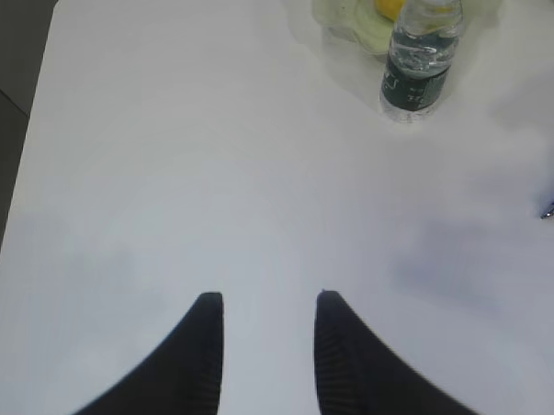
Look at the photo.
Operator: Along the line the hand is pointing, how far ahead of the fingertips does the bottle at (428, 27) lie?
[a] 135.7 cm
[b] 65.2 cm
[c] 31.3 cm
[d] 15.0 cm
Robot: c
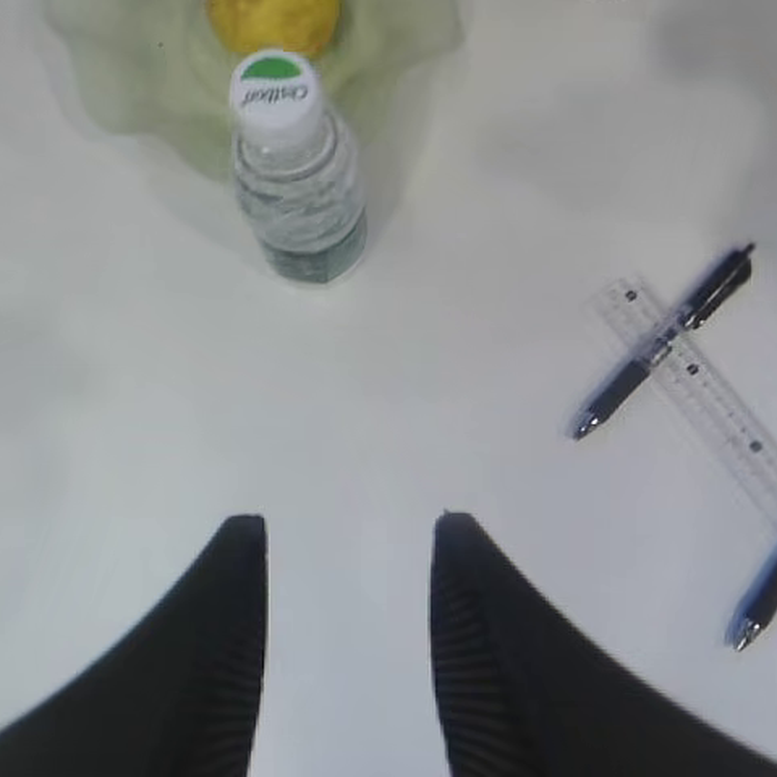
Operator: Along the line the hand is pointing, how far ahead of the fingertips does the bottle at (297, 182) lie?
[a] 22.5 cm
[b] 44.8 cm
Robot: a
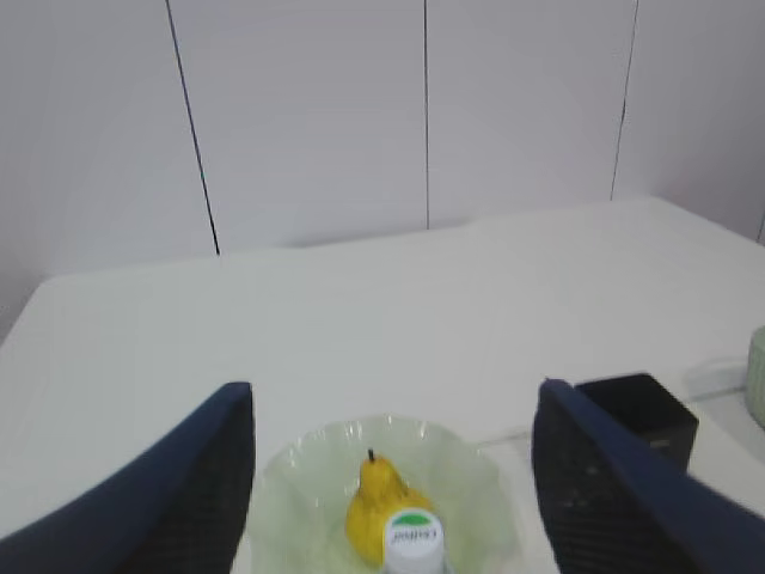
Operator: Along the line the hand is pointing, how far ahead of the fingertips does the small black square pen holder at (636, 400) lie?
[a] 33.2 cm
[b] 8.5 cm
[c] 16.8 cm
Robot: a
